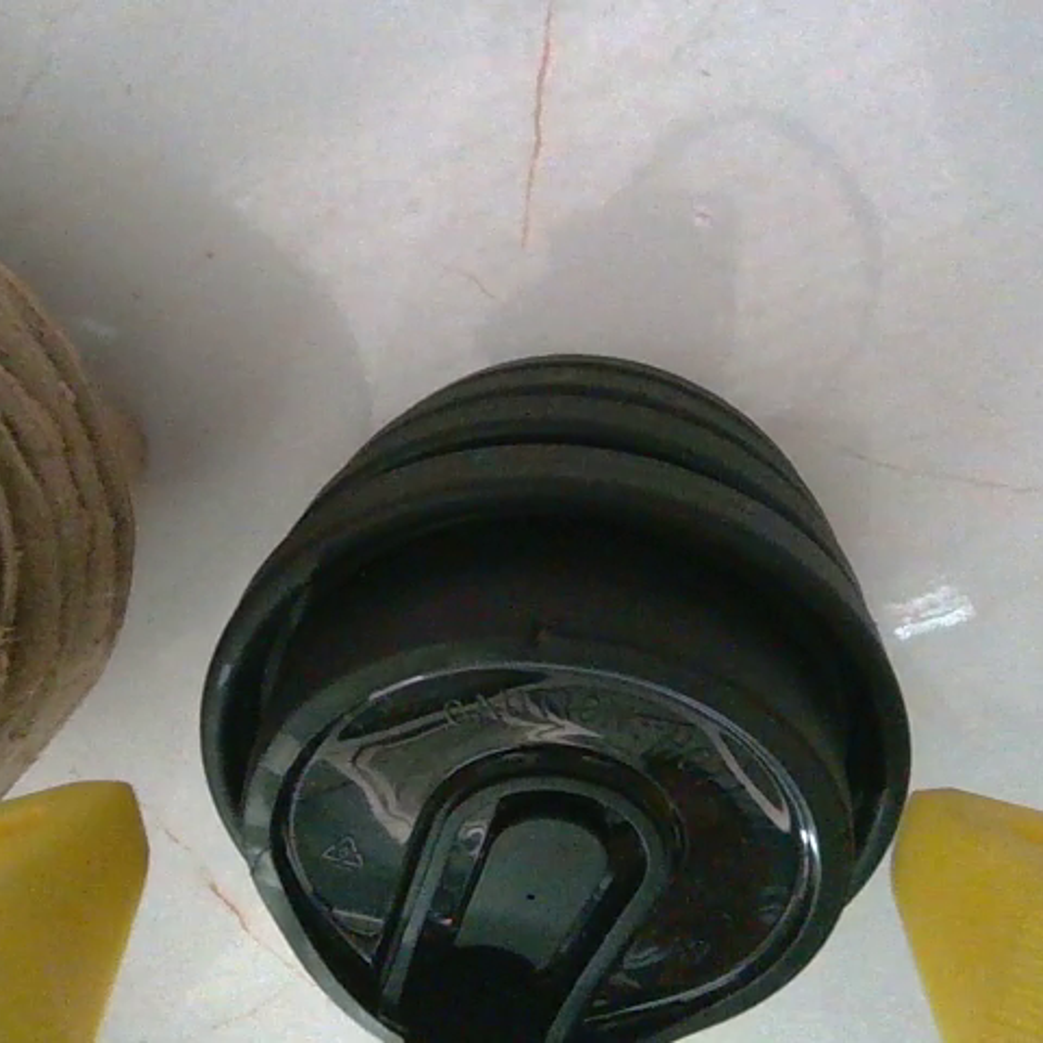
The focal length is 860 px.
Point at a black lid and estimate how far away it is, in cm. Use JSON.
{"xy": [559, 737], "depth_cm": 9.1}
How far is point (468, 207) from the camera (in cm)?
13.1
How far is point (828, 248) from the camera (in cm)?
12.6
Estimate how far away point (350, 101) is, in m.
0.13
